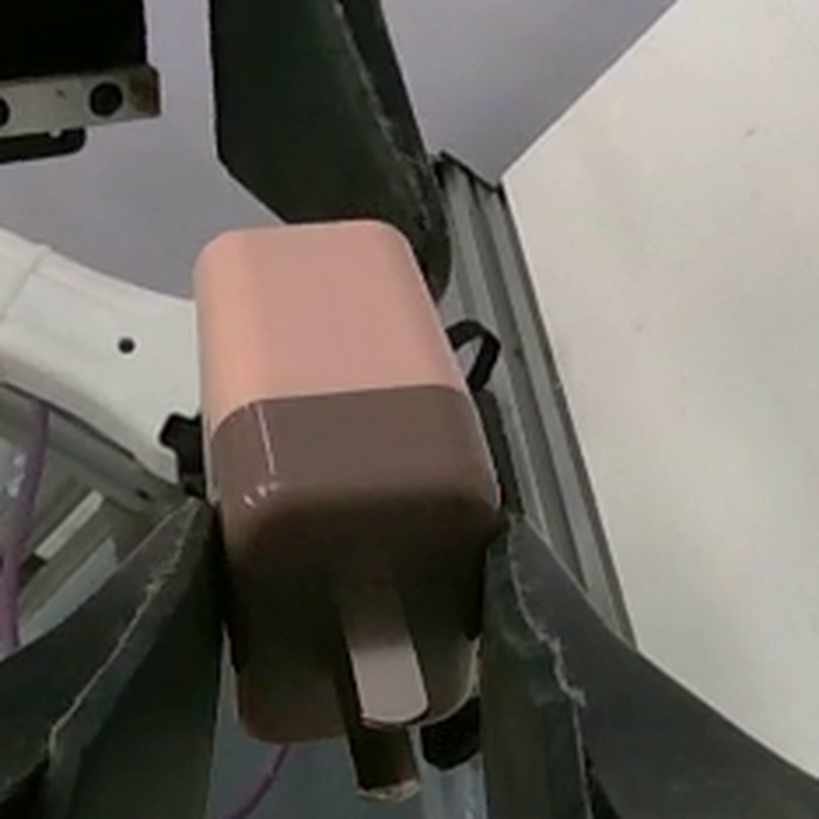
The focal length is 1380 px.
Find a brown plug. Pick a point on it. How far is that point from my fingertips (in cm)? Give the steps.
Where the fingertips would meet: pixel (356, 544), depth ~ 14.9 cm
Brown plug: pixel (355, 484), depth ~ 12.7 cm
Forward = object depth - fingertip depth = 12.7 - 14.9 = -2.2 cm
Right of the fingertips ~ 0.1 cm
Down from the fingertips ~ -0.8 cm
Straight-line distance = sqrt(forward**2 + right**2 + down**2) = sqrt((-2.2)**2 + 0.1**2 + (-0.8)**2) = 2.3 cm
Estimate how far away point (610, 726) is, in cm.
8.9
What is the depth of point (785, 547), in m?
0.473
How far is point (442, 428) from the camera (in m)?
0.132
